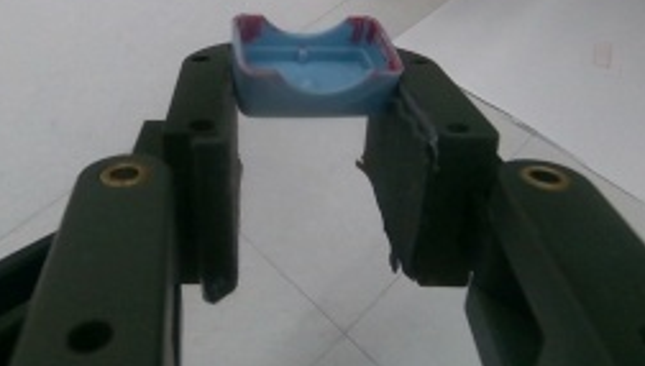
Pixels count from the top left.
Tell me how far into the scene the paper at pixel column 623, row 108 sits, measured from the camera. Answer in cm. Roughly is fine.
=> 20
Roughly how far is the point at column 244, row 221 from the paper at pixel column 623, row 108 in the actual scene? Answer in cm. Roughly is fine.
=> 14
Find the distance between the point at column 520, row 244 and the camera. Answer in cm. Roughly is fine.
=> 7
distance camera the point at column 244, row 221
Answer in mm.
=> 171
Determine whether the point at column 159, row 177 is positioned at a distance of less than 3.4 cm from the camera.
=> no
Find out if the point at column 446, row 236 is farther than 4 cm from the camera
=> yes
